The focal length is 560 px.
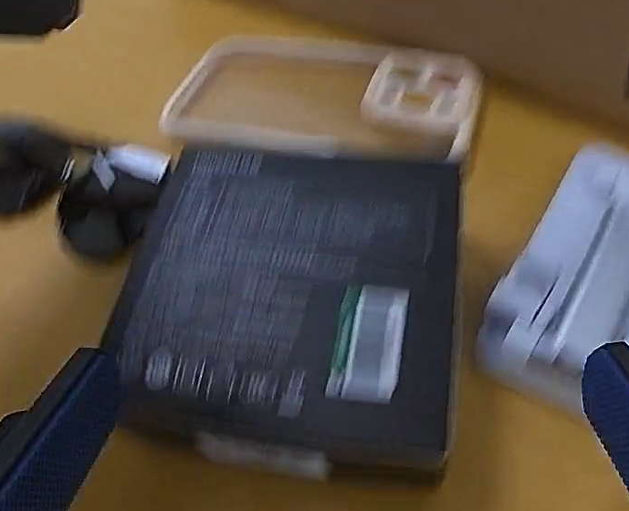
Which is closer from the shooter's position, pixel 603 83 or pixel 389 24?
pixel 603 83

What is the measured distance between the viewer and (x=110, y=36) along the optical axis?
1.104 ft

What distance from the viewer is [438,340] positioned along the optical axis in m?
0.138

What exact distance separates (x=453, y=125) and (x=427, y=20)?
0.059 meters

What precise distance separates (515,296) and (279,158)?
0.088 metres

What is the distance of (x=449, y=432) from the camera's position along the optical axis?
0.412 feet

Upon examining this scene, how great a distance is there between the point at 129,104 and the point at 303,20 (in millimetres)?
112

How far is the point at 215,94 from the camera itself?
0.277 m

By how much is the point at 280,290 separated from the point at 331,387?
1.26 inches

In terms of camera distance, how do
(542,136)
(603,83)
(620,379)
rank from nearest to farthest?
(620,379) → (603,83) → (542,136)

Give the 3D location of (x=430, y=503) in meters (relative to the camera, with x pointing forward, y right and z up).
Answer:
(0.152, 0.033, -0.074)

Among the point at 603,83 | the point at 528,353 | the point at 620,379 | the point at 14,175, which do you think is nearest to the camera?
the point at 620,379

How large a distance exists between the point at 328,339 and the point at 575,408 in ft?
0.271

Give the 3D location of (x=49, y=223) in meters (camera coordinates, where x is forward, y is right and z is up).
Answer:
(0.243, -0.124, 0.012)

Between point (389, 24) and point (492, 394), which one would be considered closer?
point (492, 394)

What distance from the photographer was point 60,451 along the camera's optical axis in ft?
0.281

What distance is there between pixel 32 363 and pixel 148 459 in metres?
0.066

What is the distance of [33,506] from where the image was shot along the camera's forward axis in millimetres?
75

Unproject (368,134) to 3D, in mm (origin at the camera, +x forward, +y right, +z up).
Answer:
(242, 24, 53)

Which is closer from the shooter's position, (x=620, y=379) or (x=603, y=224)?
(x=620, y=379)

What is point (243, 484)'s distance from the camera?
0.164 m

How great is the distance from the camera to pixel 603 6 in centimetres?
17.6

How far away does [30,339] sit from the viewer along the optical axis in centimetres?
20.6
